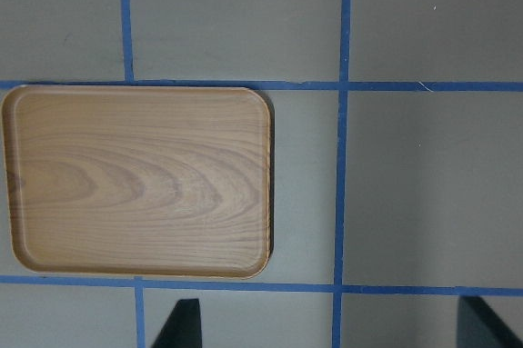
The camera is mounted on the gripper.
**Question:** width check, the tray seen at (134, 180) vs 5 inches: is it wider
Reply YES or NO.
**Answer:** YES.

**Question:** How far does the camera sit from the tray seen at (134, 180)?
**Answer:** Approximately 19.5 inches.

